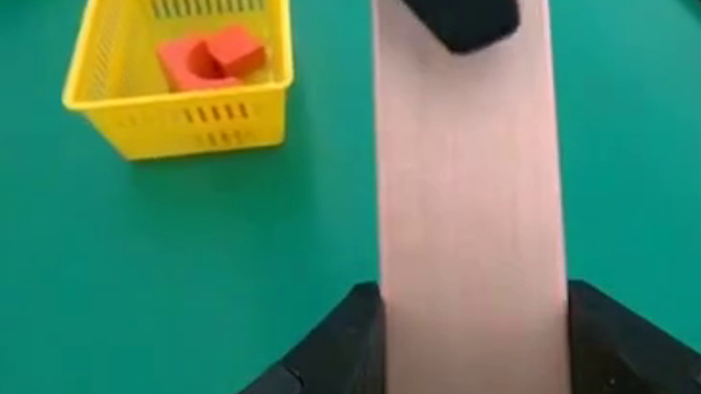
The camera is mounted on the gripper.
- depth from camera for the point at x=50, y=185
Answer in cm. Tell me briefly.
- From the lens, the point at x=50, y=185 is about 35.5 cm away.
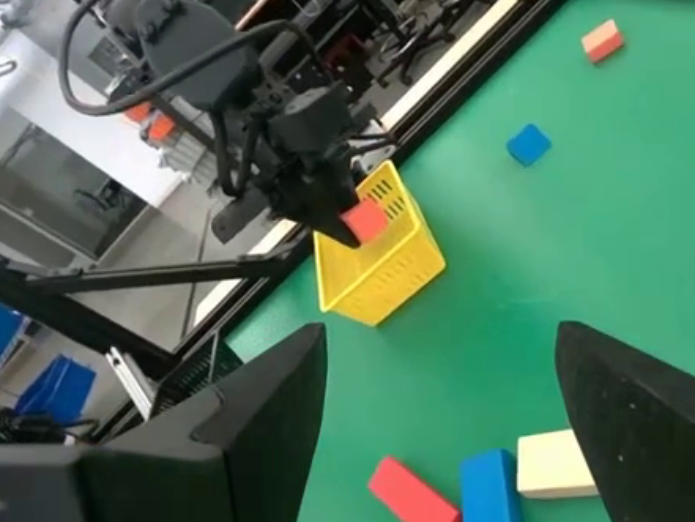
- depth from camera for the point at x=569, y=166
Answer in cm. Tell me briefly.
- From the lens, the point at x=569, y=166 is about 40.0 cm away.
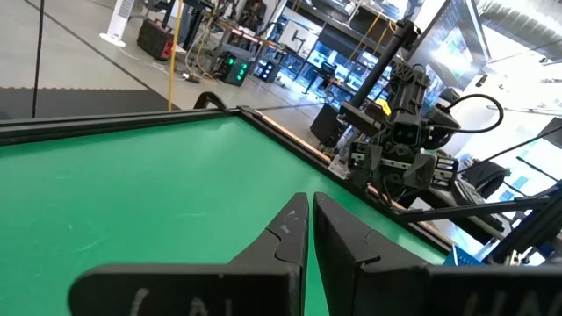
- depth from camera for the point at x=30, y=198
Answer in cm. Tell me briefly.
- From the lens, the point at x=30, y=198 is about 24.9 cm away.
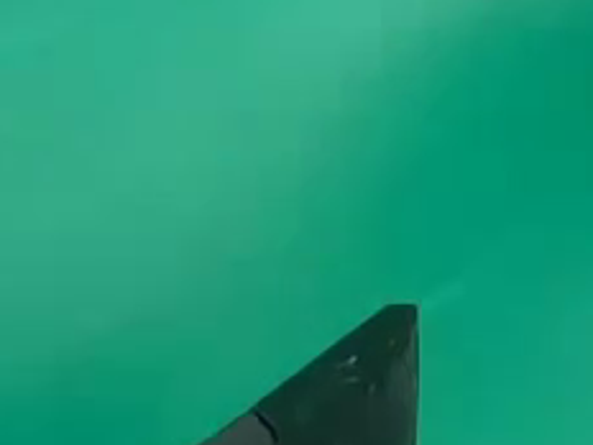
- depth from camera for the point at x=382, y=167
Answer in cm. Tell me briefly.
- From the lens, the point at x=382, y=167 is about 22.3 cm away.
